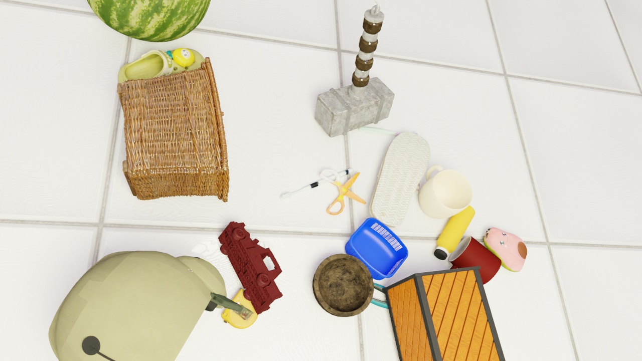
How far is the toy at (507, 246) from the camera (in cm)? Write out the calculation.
Edge pixels: (487, 229), (521, 269)
Actual size ≈ 12.0 cm
Size in the image = √((521 - 487)² + (269 - 229)²) = 52 px
Focal length ≈ 460 px
Distance = focal length · actual size / size in the image = 460 · 12.0 / 52 = 106.2 cm
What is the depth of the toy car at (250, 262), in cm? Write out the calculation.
Edge pixels: (230, 222), (271, 302)
Actual size ≈ 17.1 cm
Size in the image = √((271 - 230)² + (302 - 222)²) = 90 px
Distance = focal length · actual size / size in the image = 460 · 17.1 / 90 = 87.4 cm
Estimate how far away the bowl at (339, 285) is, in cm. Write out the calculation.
Edge pixels: (343, 253), (343, 316)
Actual size ≈ 12.5 cm
Size in the image = 316 - 253 = 63 px
Distance = focal length · actual size / size in the image = 460 · 12.5 / 63 = 91.3 cm
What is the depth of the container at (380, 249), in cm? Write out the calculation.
Edge pixels: (355, 230), (398, 269)
Actual size ≈ 12.0 cm
Size in the image = √((398 - 355)² + (269 - 230)²) = 58 px
Distance = focal length · actual size / size in the image = 460 · 12.0 / 58 = 95.2 cm
